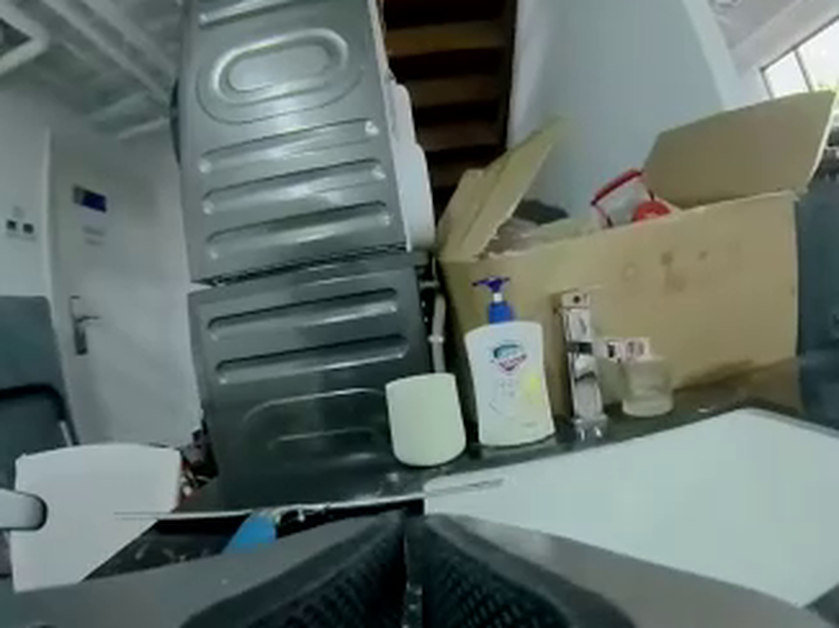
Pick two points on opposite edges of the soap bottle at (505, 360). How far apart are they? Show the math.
Physical size ≈ 8.6 cm
Edges: (469, 365), (541, 357)
Size in pixels = √((541 − 469)² + (365 − 357)²) = 72 px
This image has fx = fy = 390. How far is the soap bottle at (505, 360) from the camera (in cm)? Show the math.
Distance from the camera = focal length × physical size / size in pixels = 390 × 8.6 / 72 = 46.6 cm
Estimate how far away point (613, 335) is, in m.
0.511
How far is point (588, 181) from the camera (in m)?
1.547
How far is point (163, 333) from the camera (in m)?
2.763
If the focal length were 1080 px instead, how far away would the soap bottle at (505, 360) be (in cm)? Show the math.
Distance from the camera = focal length × physical size / size in pixels = 1080 × 8.6 / 72 = 129.0 cm
